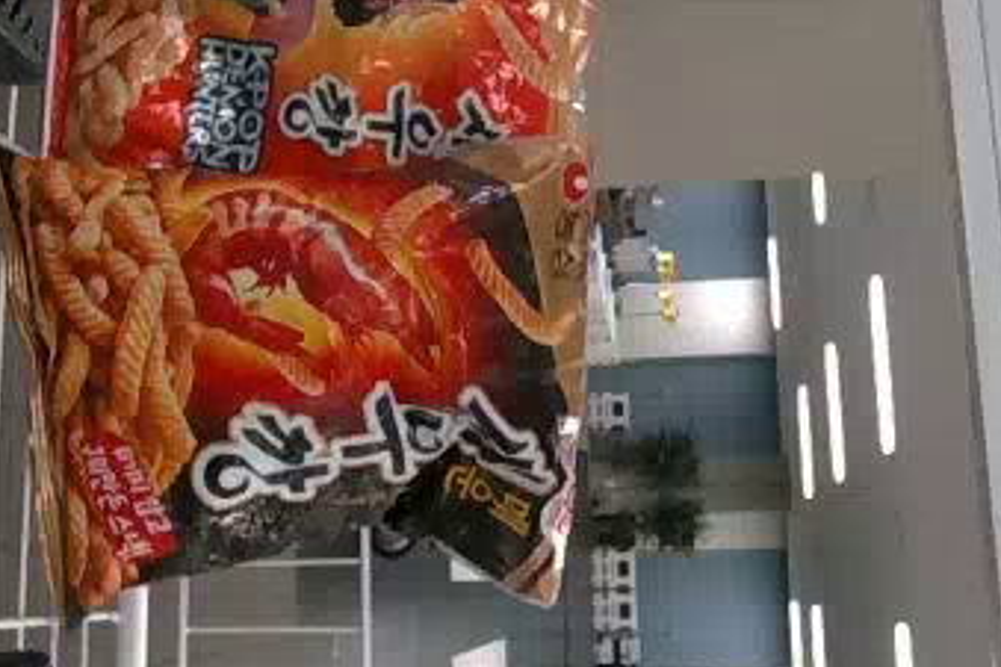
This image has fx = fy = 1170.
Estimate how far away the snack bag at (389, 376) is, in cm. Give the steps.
Real size ≈ 18.8 cm
Edges: (35, 384), (581, 372)
Apparent size = sqrt((581 - 35)^2 + (384 - 372)^2) = 546 px
Distance from the camera = focal length * real size / apparent size = 1170 * 18.8 / 546 = 40.3 cm
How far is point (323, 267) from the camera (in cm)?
37.8
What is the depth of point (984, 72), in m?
0.467
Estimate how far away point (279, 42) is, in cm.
43.5
